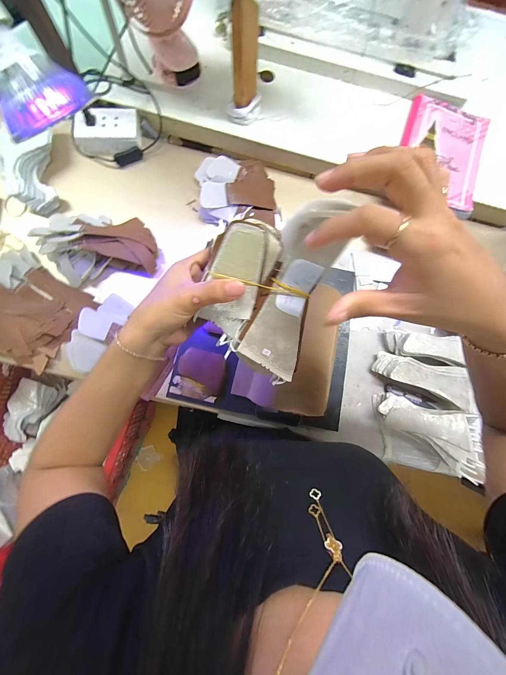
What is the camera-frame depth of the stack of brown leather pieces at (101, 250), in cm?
49.2
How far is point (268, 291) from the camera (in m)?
0.223
